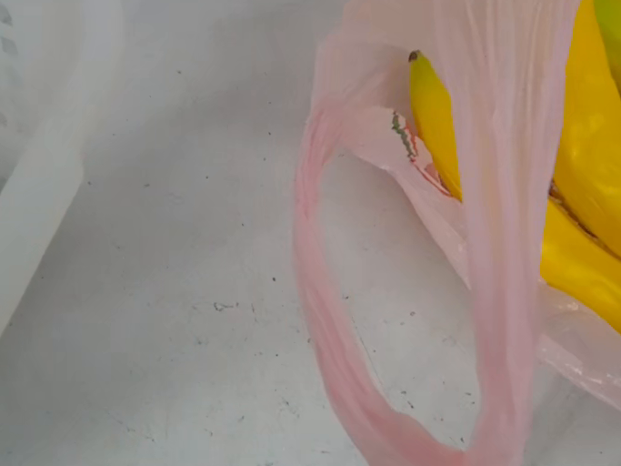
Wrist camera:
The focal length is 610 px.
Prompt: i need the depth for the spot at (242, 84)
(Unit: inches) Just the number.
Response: 11.6

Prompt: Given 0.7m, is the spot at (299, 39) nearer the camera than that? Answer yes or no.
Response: yes

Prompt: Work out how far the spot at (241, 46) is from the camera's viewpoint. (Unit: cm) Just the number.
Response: 30.2

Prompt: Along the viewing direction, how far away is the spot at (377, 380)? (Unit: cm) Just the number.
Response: 26.4

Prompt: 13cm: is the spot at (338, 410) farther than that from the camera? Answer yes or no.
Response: yes

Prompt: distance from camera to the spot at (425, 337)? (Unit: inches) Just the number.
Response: 10.8

